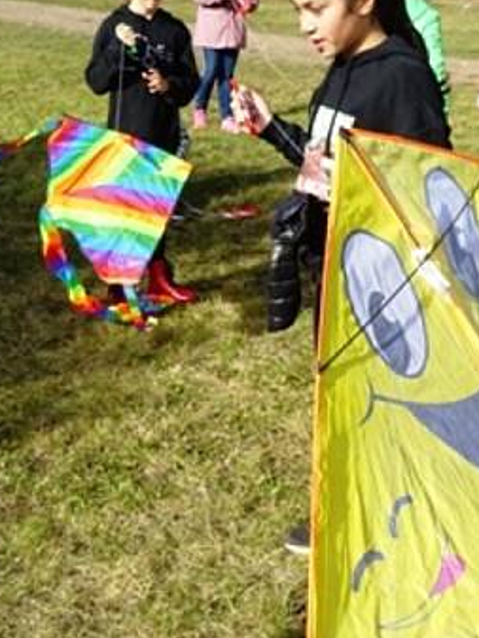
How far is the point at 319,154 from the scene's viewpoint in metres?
3.33

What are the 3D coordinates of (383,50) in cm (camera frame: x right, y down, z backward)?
(45, -84, -325)

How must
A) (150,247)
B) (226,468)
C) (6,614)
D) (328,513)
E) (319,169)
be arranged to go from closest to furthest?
(328,513) → (319,169) → (6,614) → (226,468) → (150,247)

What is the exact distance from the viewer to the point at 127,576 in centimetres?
407

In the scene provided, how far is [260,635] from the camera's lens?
3.71 metres

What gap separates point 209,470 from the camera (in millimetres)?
4802

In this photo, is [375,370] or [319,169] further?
[319,169]

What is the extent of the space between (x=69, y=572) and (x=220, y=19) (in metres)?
8.43

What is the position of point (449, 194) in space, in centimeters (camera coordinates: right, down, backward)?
(55, -33, -271)

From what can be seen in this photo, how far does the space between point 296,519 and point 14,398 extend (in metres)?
1.88

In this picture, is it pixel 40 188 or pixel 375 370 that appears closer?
pixel 375 370

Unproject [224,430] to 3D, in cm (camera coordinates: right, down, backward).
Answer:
(-7, 54, -515)

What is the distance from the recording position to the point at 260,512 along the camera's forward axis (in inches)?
175

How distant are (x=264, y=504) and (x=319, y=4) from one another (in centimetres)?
220

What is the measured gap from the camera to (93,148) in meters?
5.84

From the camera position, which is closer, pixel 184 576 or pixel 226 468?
pixel 184 576

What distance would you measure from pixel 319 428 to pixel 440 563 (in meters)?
0.47

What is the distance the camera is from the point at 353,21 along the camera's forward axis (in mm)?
3214

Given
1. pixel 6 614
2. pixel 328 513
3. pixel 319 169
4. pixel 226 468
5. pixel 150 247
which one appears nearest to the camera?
pixel 328 513

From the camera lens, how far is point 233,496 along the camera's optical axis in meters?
4.58

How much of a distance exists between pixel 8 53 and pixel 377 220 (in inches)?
663

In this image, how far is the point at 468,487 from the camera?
2.59 m

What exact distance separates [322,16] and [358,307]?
113 centimetres
